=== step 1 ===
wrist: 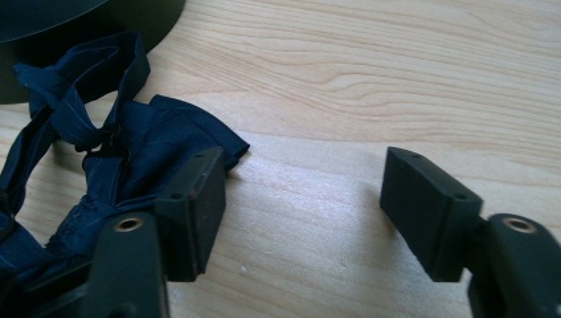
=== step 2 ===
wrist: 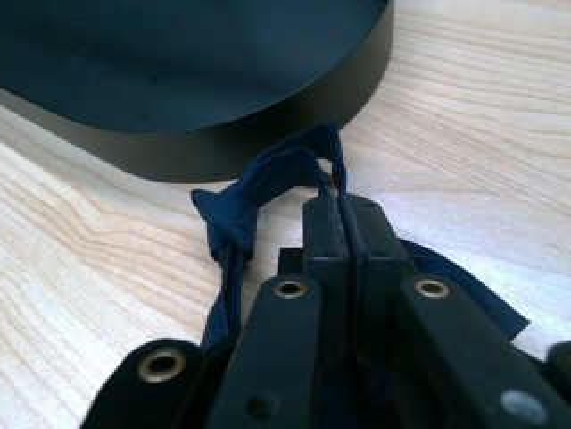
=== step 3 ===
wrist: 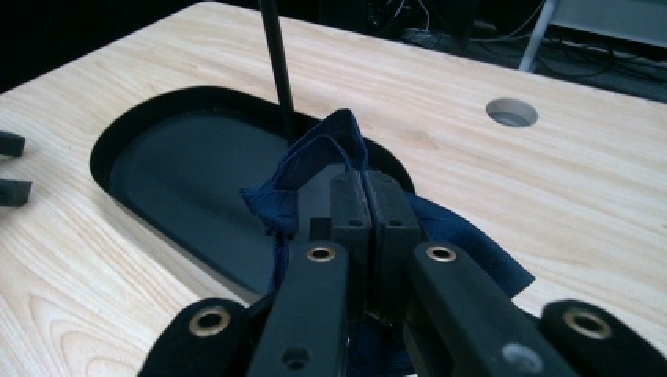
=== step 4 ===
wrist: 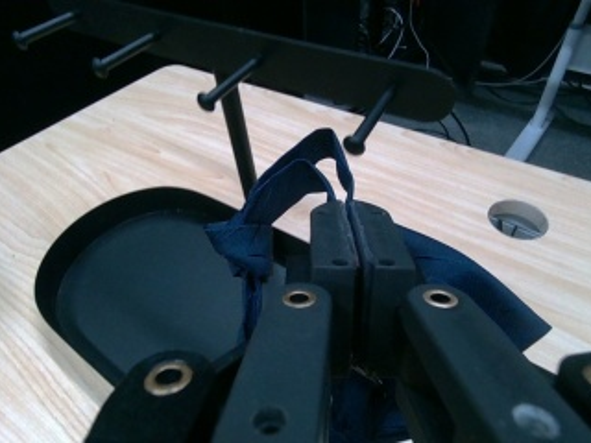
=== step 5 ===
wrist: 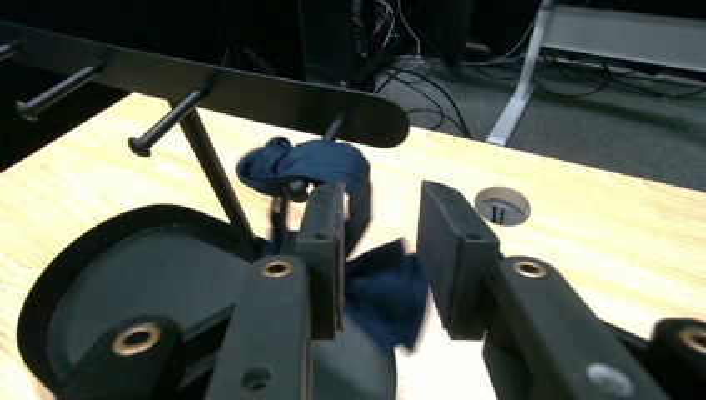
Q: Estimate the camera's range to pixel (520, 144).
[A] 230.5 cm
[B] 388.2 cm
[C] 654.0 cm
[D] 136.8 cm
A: [D] 136.8 cm
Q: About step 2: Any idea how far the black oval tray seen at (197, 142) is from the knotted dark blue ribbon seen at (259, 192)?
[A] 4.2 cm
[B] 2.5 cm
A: [B] 2.5 cm
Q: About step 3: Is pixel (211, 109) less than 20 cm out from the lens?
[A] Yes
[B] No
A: [B] No
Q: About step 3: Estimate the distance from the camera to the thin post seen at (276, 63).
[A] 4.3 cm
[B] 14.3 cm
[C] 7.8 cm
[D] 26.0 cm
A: [D] 26.0 cm
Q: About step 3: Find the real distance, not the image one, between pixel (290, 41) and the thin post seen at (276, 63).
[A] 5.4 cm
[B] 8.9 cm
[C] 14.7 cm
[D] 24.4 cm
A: [D] 24.4 cm
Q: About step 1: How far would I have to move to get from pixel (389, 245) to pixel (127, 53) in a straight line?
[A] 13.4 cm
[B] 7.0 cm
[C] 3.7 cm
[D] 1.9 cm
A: [A] 13.4 cm
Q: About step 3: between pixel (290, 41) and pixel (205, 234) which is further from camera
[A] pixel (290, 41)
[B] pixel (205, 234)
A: [A] pixel (290, 41)
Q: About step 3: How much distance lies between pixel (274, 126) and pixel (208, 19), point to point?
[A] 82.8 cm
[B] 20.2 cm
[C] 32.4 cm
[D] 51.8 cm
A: [C] 32.4 cm
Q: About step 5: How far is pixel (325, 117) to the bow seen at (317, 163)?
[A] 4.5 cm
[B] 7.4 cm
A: [A] 4.5 cm
